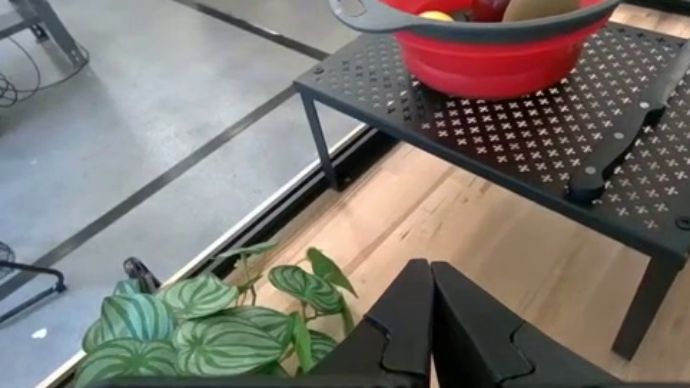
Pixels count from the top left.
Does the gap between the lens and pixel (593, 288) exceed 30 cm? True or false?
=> True
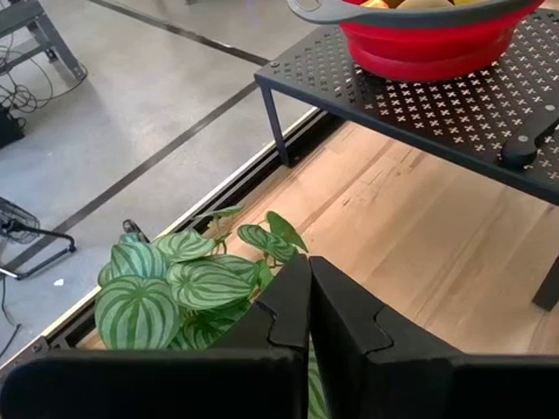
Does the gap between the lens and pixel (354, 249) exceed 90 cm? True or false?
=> False
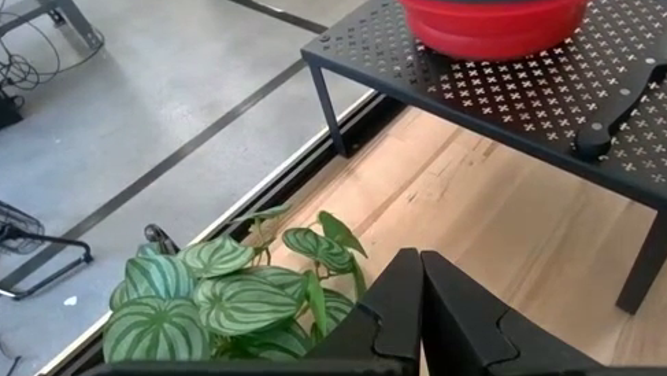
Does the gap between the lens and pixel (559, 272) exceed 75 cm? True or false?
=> False
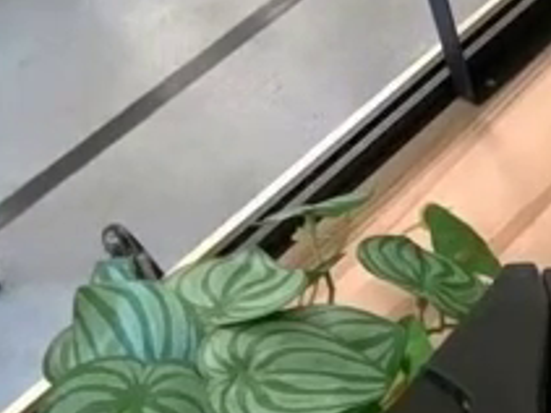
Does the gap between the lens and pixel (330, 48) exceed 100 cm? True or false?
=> True
